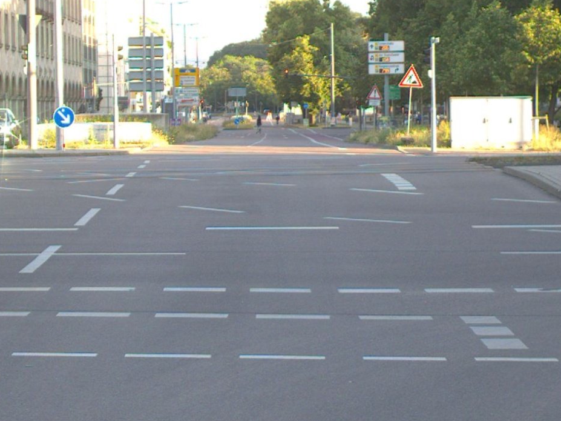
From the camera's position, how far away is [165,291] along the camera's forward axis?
1641cm

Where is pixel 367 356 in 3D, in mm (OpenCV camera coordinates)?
(524, 878, 12602)

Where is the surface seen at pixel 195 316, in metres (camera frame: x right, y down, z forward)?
(-0.60, 0.75, 14.71)

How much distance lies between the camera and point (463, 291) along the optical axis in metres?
16.5

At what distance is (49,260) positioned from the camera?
19.0 meters

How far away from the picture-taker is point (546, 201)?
2693cm

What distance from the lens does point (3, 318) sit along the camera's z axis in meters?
14.5

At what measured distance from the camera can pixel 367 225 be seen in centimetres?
2351

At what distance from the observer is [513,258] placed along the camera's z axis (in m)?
19.1

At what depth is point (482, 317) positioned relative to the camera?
14837 mm

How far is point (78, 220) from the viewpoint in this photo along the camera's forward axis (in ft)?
79.9

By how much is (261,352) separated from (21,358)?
1463mm

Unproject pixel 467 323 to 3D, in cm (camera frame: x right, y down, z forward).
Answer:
(130, 78, 1448)
